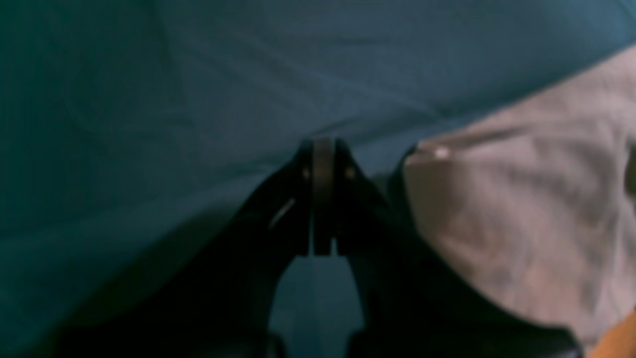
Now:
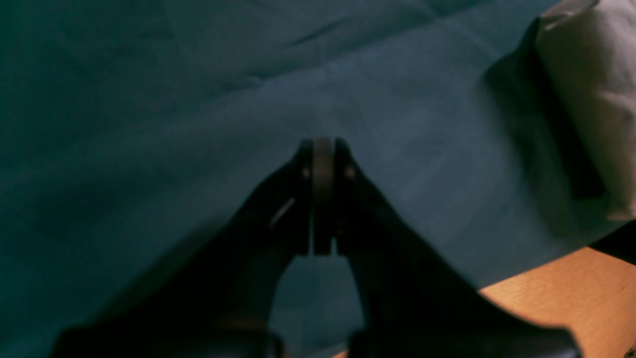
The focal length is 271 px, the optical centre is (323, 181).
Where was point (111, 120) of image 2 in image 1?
[127, 196]
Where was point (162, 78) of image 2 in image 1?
[179, 160]
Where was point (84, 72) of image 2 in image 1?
[105, 150]
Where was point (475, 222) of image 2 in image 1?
hidden
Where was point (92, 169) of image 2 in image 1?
[105, 240]
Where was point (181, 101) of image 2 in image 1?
[195, 182]
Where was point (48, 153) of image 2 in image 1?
[64, 222]
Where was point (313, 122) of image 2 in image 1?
hidden
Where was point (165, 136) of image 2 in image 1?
[177, 213]
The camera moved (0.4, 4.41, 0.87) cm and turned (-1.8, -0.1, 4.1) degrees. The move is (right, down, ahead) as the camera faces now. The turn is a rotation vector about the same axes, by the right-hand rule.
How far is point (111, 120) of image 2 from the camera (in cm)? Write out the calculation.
Same point in image 1: (127, 196)
Lens distortion: small
Corrected for the turn = (127, 196) rotated by (1.8, 0.1, -4.1) degrees = (129, 201)
Parallax in y = 201 - 120 = 81 px
Pixels from centre = 201 - 181 = 20 px
Depth = (focal length * move down - pixels from centre * move ahead) / parallax = (271 * 4.41 - 20 * 0.87) / 81 = (1195.11 - 17.4) / 81 = 1177.71 / 81 = 14.5 cm
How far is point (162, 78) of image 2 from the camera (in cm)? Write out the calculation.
Same point in image 1: (179, 160)
Lens distortion: small
Corrected for the turn = (179, 160) rotated by (1.8, 0.1, -4.1) degrees = (178, 162)
Parallax in y = 162 - 78 = 84 px
Pixels from centre = 162 - 181 = -19 px
Depth = (focal length * move down - pixels from centre * move ahead) / parallax = (271 * 4.41 - (-19) * 0.87) / 84 = (1195.11 - (-16.53)) / 84 = 1211.64 / 84 = 14.4 cm
